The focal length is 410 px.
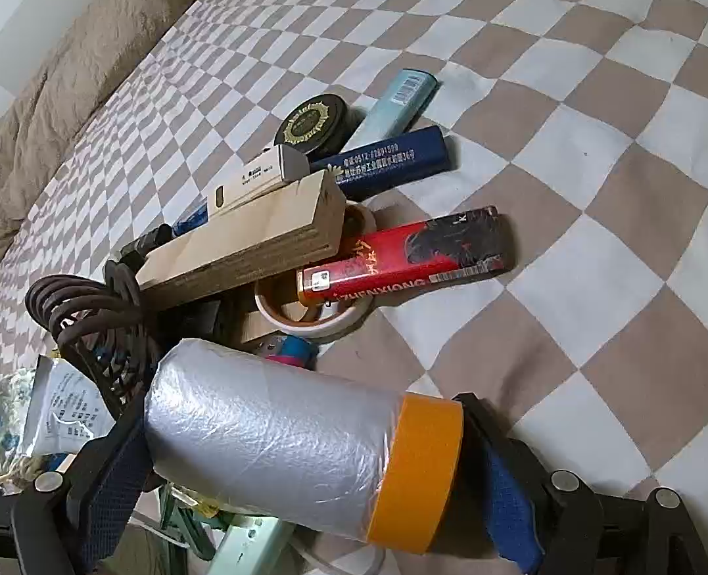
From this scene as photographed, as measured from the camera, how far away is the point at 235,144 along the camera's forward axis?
28.5 centimetres

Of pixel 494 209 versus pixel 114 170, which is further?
pixel 114 170

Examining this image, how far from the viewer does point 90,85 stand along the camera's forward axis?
703 millimetres

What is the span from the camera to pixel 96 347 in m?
0.144

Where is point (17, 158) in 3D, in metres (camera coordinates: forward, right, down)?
(0.727, -0.840, -0.336)

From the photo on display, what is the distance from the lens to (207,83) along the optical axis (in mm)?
393

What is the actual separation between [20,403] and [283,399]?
12.65 inches

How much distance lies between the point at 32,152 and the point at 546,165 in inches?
42.34

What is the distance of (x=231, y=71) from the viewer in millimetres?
368

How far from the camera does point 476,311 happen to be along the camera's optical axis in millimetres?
131

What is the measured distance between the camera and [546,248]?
4.89 inches

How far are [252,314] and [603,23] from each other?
0.758 feet

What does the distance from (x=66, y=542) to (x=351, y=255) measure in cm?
12.7

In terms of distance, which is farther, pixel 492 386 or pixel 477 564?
pixel 492 386

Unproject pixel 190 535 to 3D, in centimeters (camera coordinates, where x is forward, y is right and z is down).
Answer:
(14.4, -6.9, 11.0)

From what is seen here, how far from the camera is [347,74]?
0.240 meters

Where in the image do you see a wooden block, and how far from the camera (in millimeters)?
[251, 246], 150 millimeters

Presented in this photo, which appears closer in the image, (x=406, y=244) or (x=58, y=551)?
(x=58, y=551)
